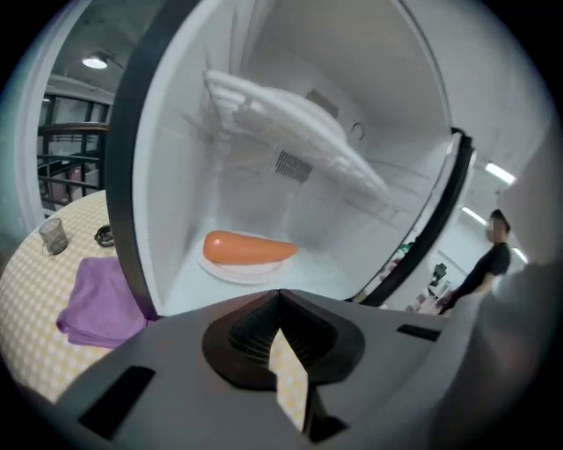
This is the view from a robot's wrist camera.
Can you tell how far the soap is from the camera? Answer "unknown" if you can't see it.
unknown
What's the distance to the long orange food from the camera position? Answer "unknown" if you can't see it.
Approximately 203 mm.
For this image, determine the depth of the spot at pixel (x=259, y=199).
Approximately 279 mm.
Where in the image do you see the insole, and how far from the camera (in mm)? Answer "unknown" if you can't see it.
unknown
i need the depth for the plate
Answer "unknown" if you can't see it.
Approximately 191 mm.
